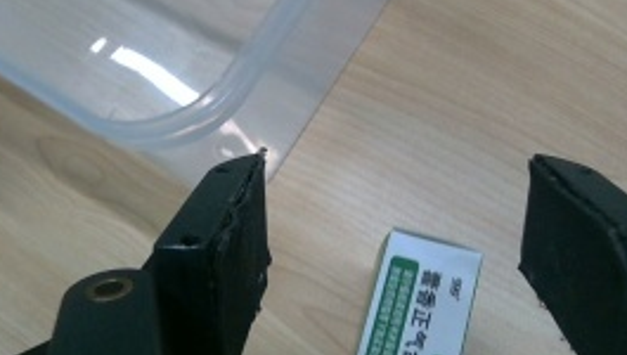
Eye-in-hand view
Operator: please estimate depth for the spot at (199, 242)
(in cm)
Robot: 7.3 centimetres
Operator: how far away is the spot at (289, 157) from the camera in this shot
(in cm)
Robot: 26.0 centimetres
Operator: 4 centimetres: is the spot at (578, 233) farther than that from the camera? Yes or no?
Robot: yes
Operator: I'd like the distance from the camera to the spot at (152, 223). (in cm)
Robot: 25.6 centimetres
